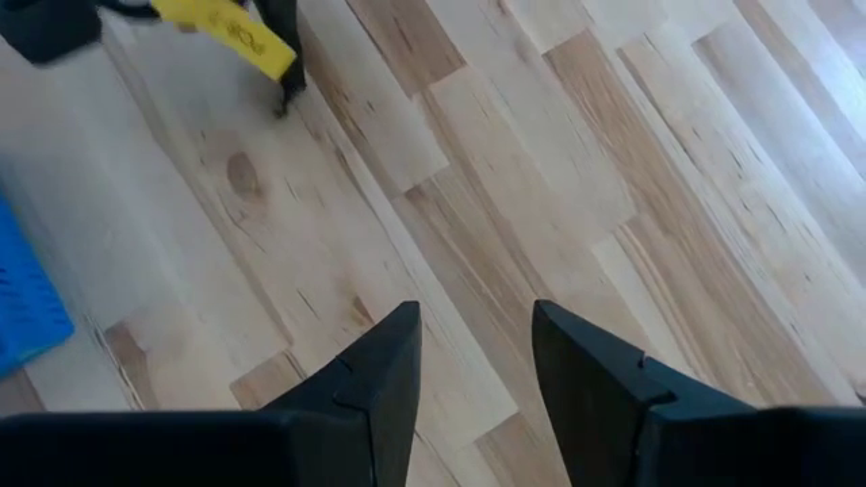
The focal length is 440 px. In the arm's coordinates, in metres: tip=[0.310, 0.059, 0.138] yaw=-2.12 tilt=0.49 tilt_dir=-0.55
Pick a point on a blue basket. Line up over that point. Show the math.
Blue basket: at (37, 329)
Where the gripper would land: (458, 309)
Error right in the image ≈ -0.208 m
Error up in the image ≈ -0.010 m
Image right, in the arm's axes = (cos(yaw), sin(yaw)) = (cos(-2.12), sin(-2.12)) = (-0.522, -0.853)
Image up, in the arm's axes = (-sin(yaw), cos(yaw)) = (0.853, -0.522)
Move = error right * image right + error up * image up = -0.208 * (-0.522, -0.853) + (-0.010) * (0.853, -0.522) = (0.100, 0.183) m
New position = tip + move = (0.310, 0.059) + (0.100, 0.183) = (0.410, 0.242) m
Length of the move = sqrt(0.100^2 + 0.183^2) = 0.209 m
Lined up already (within 0.02 m)? 0.209 >= 0.02, so no
